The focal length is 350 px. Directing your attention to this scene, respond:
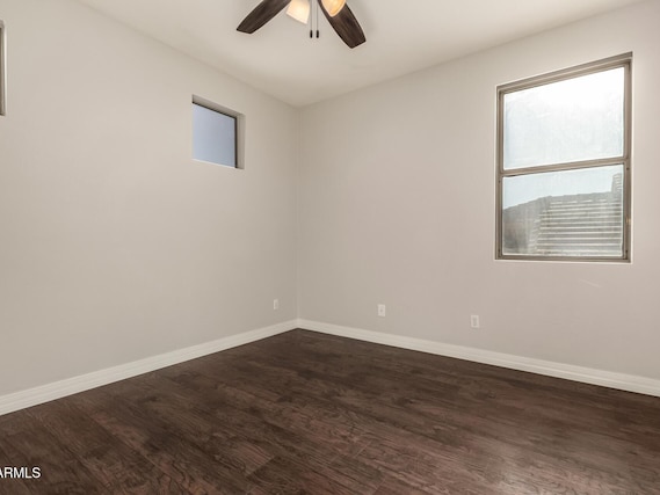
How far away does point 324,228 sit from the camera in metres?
4.37

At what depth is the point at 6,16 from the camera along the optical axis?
7.47ft

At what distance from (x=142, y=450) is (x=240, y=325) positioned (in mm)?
2024

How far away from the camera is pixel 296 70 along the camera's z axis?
3575 millimetres

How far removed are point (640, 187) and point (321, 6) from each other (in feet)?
8.61

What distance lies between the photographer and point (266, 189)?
419 cm

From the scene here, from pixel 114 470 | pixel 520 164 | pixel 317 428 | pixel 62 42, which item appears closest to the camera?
pixel 114 470

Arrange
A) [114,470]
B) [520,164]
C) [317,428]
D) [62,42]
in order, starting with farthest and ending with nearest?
[520,164], [62,42], [317,428], [114,470]

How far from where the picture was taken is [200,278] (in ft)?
11.4

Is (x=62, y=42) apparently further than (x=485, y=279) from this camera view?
No

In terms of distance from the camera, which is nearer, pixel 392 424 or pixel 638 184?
pixel 392 424

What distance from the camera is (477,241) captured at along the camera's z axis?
3.29m

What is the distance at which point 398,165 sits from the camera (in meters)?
3.76

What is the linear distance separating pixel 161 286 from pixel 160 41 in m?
2.19

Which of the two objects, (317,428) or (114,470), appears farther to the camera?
(317,428)

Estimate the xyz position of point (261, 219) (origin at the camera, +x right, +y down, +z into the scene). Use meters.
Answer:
(-0.81, -0.33, 4.13)

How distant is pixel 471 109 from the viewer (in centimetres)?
330

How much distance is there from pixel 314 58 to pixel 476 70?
5.00 ft

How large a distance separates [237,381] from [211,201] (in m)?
1.79

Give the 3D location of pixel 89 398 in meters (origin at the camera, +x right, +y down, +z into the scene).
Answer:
(-1.71, 1.08, 2.49)

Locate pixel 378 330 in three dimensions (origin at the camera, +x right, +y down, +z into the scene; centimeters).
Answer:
(55, 94, 394)

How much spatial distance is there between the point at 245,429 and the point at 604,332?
9.06 feet

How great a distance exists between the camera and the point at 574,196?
2906 millimetres
